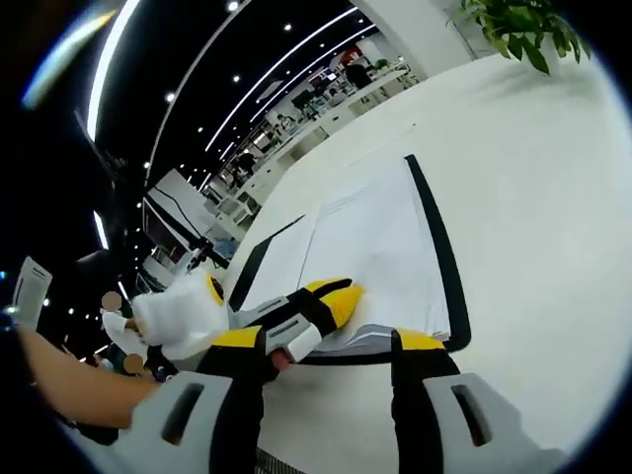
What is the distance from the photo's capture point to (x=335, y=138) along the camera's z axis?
88.2cm

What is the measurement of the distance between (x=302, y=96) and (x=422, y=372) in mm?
6088

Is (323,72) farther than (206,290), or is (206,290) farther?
(323,72)

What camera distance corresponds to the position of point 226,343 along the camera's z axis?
8.6 centimetres

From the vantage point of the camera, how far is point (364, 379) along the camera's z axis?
0.479 ft

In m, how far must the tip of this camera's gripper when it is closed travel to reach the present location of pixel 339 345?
0.057

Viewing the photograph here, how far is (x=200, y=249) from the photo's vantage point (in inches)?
23.13

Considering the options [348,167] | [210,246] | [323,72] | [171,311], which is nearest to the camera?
[171,311]

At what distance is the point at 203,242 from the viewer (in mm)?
671

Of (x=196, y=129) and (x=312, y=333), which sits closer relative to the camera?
(x=312, y=333)

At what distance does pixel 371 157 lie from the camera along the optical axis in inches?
17.28

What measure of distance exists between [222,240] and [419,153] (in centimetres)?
433.5

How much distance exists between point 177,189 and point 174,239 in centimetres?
474.1

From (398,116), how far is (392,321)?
0.616m

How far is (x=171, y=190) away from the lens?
382.3 centimetres

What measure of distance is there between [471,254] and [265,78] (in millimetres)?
5849

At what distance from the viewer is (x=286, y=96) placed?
526.2 cm

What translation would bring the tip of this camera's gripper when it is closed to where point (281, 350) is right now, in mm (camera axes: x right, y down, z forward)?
(-36, 20, 16)

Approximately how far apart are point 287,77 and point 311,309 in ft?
23.315

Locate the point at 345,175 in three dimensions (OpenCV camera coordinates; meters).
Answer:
(0.050, -0.159, 0.475)

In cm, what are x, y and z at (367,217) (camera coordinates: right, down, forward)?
(6.0, -3.4, 28.0)

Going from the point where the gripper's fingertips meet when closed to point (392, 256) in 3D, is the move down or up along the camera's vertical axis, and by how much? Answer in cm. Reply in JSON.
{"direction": "up", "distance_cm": 4.8}

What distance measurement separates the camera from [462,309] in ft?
0.420

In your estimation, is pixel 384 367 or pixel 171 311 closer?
pixel 171 311

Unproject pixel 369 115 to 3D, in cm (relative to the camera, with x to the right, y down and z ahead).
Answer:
(20.3, -56.6, 78.9)

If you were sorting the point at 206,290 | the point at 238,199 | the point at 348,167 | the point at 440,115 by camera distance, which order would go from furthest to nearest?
the point at 238,199
the point at 348,167
the point at 440,115
the point at 206,290

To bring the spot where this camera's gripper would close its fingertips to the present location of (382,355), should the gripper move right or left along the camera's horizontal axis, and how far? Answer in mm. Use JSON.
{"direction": "right", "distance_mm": 45}
